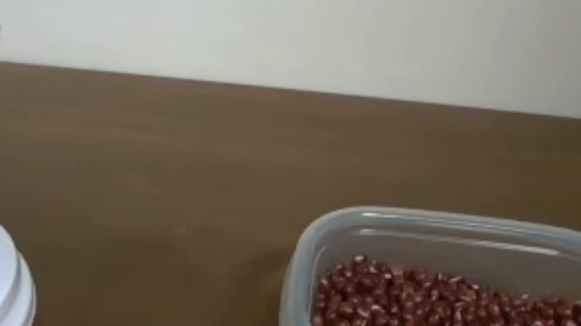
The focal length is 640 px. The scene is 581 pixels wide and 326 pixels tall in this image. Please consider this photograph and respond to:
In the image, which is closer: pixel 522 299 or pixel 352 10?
pixel 522 299

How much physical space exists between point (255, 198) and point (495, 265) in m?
0.189

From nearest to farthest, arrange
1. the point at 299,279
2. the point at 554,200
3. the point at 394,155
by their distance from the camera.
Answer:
the point at 299,279
the point at 554,200
the point at 394,155

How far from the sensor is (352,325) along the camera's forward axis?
27.1 cm

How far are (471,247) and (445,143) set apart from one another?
247mm

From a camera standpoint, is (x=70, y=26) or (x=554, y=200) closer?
(x=554, y=200)

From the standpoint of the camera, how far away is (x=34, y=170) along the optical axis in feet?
1.537

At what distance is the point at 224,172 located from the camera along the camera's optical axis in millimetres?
483

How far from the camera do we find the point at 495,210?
463 mm

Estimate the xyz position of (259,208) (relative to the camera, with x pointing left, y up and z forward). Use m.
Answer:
(0.021, -0.032, 0.446)

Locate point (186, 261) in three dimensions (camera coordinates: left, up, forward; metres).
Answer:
(0.063, -0.060, 0.390)

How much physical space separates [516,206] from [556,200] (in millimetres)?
35

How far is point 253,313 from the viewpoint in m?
0.354

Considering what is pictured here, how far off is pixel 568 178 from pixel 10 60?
536 mm

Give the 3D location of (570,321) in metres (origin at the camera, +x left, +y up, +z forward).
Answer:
(-0.130, -0.074, 0.297)

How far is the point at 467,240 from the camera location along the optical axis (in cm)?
31.3

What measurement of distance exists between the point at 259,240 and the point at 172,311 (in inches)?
3.25

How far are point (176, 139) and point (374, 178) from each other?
164mm

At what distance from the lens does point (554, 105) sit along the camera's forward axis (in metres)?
0.609

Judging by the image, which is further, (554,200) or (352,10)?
(352,10)

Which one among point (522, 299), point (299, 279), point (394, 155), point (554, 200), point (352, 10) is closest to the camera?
point (299, 279)

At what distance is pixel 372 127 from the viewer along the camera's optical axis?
0.568 m

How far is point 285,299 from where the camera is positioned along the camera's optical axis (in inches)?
10.16
